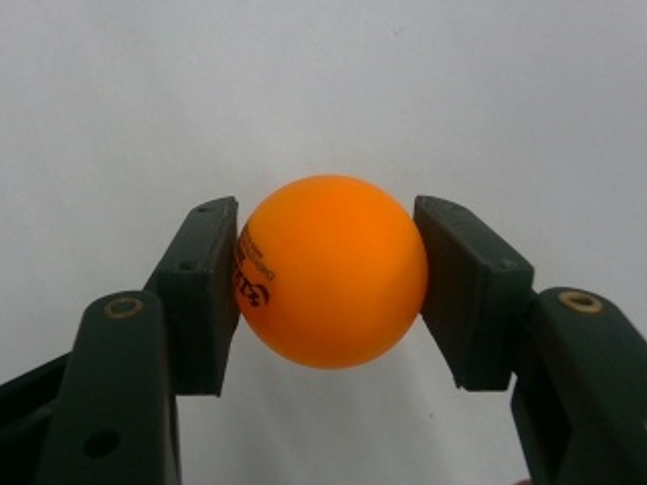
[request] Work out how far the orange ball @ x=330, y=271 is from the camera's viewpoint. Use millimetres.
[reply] 86
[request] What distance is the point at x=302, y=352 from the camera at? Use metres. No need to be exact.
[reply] 0.09
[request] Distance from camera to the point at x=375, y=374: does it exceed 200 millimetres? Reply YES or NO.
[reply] NO.
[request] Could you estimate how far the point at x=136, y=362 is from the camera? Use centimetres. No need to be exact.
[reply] 6
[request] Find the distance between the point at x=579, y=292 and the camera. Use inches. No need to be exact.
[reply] 3
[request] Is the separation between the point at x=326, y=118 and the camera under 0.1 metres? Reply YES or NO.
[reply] NO.
